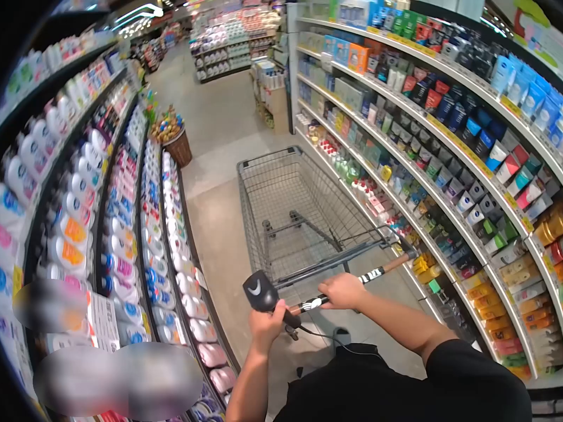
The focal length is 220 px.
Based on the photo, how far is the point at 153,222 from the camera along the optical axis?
3.999 feet

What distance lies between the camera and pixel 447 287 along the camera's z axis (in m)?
0.970

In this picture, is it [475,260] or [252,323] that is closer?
[252,323]

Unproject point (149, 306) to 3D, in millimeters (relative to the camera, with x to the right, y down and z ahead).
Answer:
(-578, 390, 727)

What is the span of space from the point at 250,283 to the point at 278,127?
6.767 feet

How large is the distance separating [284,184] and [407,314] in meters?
1.088

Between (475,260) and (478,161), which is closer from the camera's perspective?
(478,161)

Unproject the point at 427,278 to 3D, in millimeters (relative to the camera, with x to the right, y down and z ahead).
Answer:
(953, 444, 1130)

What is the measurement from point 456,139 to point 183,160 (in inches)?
91.04

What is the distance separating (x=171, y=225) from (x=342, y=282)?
52.28 inches

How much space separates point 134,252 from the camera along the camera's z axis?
2.700 feet

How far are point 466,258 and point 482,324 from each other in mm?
462

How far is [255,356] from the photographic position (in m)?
0.397

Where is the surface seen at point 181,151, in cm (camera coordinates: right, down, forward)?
(-107.3, -63.5, 205.8)

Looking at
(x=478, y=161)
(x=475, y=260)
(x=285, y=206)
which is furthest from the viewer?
(x=285, y=206)

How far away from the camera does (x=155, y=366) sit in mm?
558

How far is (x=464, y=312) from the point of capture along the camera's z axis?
84.2cm

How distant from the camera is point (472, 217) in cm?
69.5

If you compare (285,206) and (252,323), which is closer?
(252,323)

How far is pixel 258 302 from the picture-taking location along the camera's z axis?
44.6 centimetres

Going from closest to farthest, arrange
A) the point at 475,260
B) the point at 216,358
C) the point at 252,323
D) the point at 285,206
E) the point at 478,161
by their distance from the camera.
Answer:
the point at 252,323 < the point at 478,161 < the point at 475,260 < the point at 216,358 < the point at 285,206

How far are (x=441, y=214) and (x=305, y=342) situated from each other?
1159 mm

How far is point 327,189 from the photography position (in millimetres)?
1002
